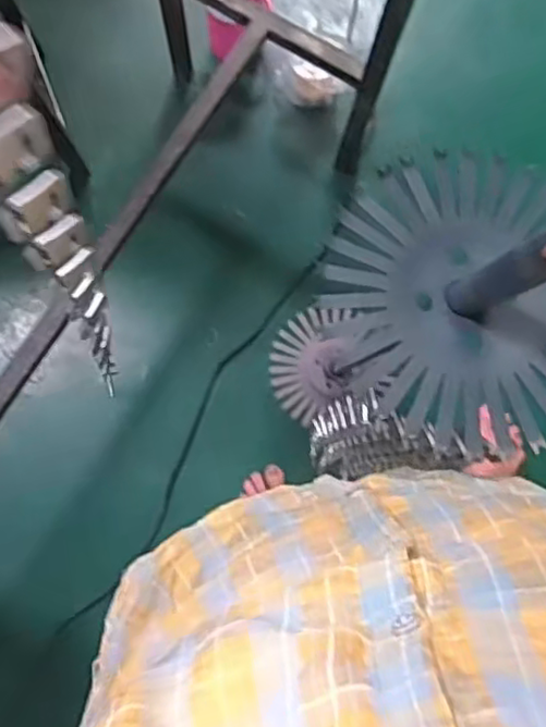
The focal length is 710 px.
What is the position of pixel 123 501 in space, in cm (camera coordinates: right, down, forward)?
(-26.2, 23.3, 128.6)

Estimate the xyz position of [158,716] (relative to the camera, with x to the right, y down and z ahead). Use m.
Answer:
(-0.040, 0.118, 0.266)

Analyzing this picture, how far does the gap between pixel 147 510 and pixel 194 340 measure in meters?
0.305

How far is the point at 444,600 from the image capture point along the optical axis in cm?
28.3

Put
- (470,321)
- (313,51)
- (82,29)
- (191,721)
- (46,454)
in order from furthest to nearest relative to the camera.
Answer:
(82,29), (46,454), (313,51), (470,321), (191,721)

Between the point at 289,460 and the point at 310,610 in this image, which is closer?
the point at 310,610

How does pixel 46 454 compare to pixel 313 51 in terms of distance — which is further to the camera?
pixel 46 454

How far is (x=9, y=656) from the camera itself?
1233mm

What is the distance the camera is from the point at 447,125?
4.358ft

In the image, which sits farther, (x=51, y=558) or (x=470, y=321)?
(x=51, y=558)

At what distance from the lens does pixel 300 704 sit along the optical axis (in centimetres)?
24.0

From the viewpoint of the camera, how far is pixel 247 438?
4.175ft

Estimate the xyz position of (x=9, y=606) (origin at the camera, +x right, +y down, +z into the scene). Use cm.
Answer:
(-43.7, 39.2, 123.5)

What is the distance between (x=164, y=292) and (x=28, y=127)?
3.339ft

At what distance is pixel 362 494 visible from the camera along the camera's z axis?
1.379 ft

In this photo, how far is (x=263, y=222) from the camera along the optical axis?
1.419m

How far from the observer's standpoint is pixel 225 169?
4.508 feet

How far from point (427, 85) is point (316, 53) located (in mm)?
383

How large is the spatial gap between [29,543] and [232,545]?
925 mm

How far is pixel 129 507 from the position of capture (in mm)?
1287

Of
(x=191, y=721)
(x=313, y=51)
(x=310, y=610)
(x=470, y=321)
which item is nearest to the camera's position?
(x=191, y=721)

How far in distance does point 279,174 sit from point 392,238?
36.89 inches
